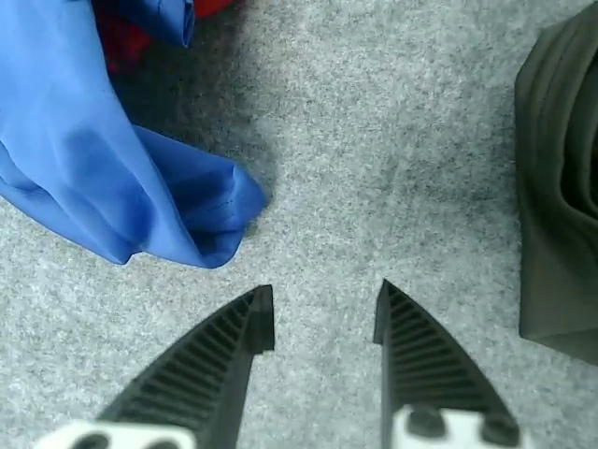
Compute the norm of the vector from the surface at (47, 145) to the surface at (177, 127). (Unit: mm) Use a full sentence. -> The distance from the surface at (47, 145) to the surface at (177, 127) is 71 millimetres.
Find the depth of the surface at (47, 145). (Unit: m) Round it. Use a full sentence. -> Relative to the camera, the surface at (47, 145) sits at a depth of 0.17 metres.
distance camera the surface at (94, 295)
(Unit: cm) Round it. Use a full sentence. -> The camera sees the surface at (94, 295) at a depth of 24 centimetres.
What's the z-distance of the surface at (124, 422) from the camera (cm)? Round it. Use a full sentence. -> The surface at (124, 422) appears at a camera distance of 8 centimetres.
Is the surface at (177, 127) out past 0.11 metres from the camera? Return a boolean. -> True
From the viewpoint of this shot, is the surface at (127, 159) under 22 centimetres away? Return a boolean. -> True
